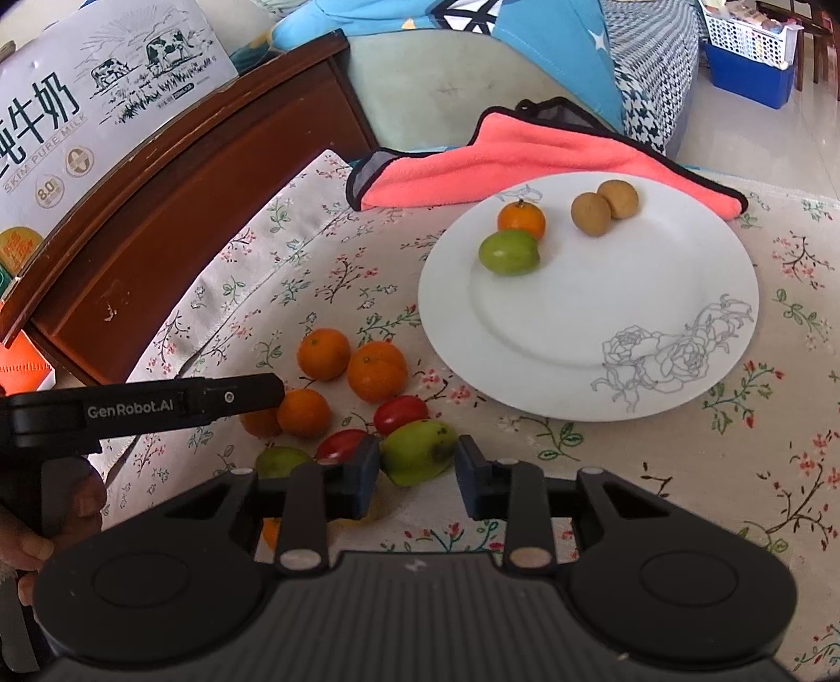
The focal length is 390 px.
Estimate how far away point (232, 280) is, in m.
0.348
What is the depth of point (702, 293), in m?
0.168
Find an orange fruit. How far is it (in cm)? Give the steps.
Position in the image: (325, 351)
Opposite edges: (314, 379), (333, 329)
Size in the image = √((333 - 314)² + (379 - 329)²) = 53 px
Physical size ≈ 3.2 cm
Depth = focal length · physical size / size in the image = 390 · 3.2 / 53 = 23.5 cm
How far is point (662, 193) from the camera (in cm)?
21.4
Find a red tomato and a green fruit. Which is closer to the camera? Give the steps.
Red tomato: at (400, 411), depth ≈ 18.6 cm
Green fruit: at (418, 450), depth ≈ 13.8 cm
Depths: 13.8 < 18.6
Closer: green fruit
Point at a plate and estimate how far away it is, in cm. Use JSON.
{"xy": [628, 323], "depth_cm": 18.0}
